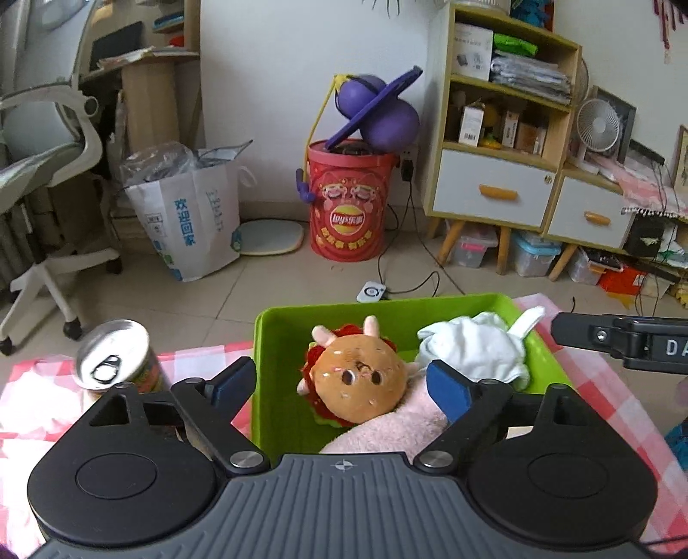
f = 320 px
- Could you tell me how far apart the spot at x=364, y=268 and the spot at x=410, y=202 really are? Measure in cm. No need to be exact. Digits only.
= 29
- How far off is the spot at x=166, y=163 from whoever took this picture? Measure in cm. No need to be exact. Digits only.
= 77
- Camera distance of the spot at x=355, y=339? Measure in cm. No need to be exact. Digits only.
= 23
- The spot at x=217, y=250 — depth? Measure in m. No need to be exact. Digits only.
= 0.92
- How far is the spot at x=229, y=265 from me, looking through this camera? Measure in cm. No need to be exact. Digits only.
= 98
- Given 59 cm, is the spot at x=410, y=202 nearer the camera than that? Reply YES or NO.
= NO
